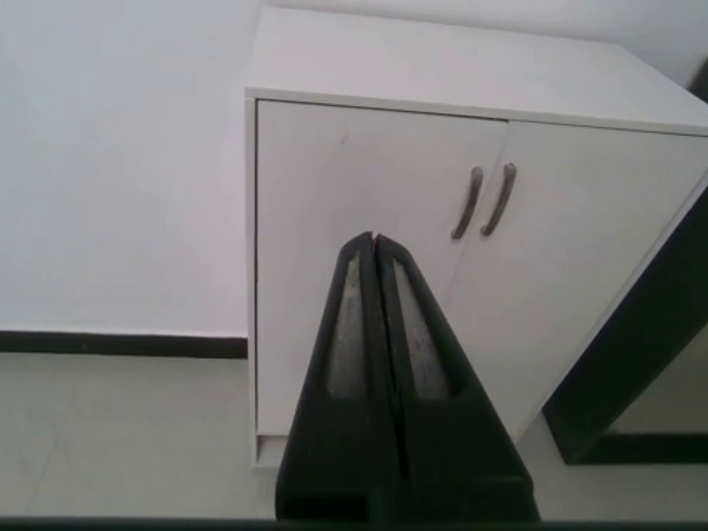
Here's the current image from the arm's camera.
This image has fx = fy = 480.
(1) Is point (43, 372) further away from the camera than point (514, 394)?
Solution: Yes
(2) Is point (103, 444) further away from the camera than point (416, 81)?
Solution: Yes
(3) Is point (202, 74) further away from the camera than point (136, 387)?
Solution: No
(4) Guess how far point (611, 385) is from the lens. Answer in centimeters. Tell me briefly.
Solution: 87 cm.
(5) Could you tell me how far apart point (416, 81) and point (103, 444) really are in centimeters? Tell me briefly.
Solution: Just about 86 cm.
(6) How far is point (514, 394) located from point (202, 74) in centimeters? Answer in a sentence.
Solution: That's roughly 67 cm.
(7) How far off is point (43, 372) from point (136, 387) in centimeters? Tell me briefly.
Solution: About 20 cm, straight-line.
